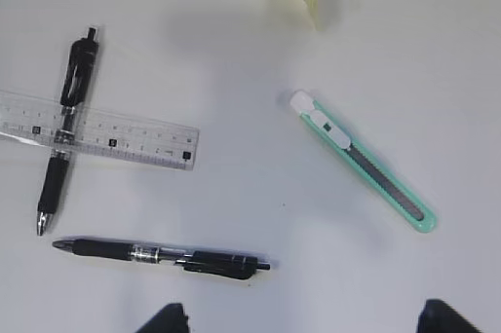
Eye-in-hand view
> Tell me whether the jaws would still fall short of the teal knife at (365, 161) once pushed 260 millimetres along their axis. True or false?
false
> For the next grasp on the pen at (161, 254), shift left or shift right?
left
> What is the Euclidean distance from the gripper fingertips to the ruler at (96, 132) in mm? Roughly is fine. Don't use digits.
two hundred sixty-eight millimetres
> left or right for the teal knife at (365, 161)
right
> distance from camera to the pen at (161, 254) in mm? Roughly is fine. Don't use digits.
three hundred twenty millimetres
